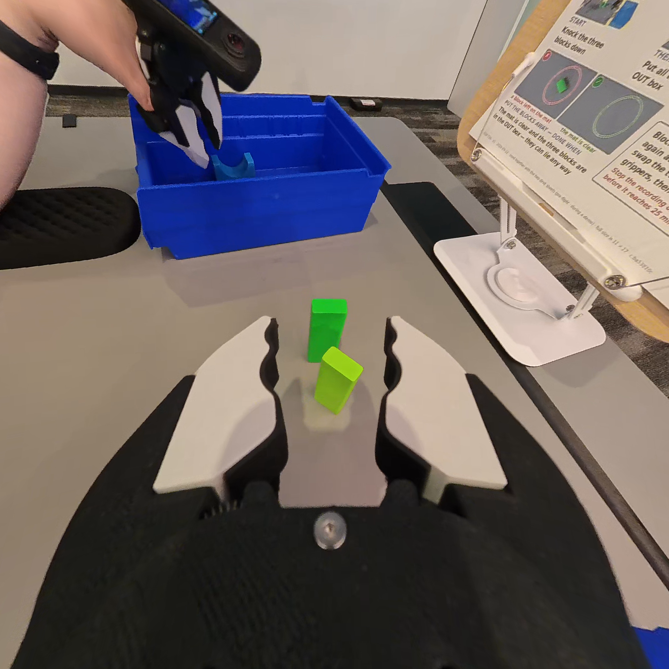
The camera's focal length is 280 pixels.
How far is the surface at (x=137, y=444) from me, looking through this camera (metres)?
around 0.069 metres

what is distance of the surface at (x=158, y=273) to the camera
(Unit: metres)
around 0.340 metres

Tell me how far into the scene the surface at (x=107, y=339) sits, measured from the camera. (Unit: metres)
around 0.286 metres

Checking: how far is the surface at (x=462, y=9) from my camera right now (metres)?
around 2.332 metres

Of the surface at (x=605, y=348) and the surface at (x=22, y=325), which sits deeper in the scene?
the surface at (x=605, y=348)

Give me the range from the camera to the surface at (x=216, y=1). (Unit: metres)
around 1.858 metres

